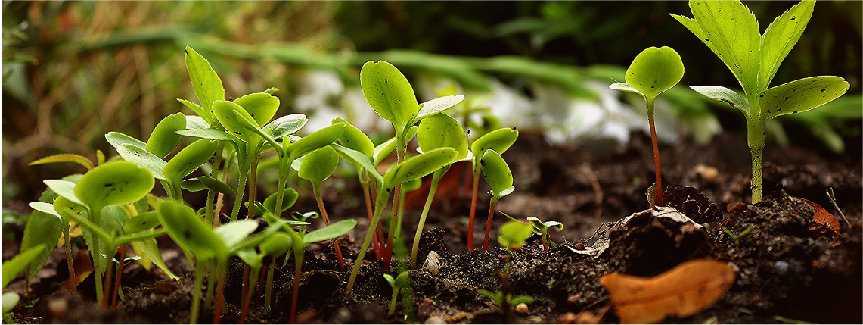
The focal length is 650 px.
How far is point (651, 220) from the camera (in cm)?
16.1
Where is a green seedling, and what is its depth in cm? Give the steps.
Pixel: (398, 110)
Opposite edges: (387, 266), (391, 64)
Size in the image = sqrt((391 - 387)^2 + (266 - 64)^2) = 202 px
Real size: about 5.0 cm
Depth = focal length * real size / size in the image = 650 * 5.0 / 202 = 16.1 cm
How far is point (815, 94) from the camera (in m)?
0.159
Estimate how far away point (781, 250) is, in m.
0.153
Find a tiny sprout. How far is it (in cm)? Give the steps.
Pixel: (650, 86)
Opposite edges: (652, 47), (652, 207)
Size in the image = 207 - 47 = 160 px
Real size: about 3.9 cm
Depth = focal length * real size / size in the image = 650 * 3.9 / 160 = 15.8 cm
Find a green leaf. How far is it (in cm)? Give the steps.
Pixel: (801, 95)
Opposite edges: (761, 105), (848, 83)
Size in the image = sqrt((848 - 761)^2 + (105 - 83)^2) = 90 px
Real size: about 2.2 cm
Depth = focal length * real size / size in the image = 650 * 2.2 / 90 = 15.9 cm
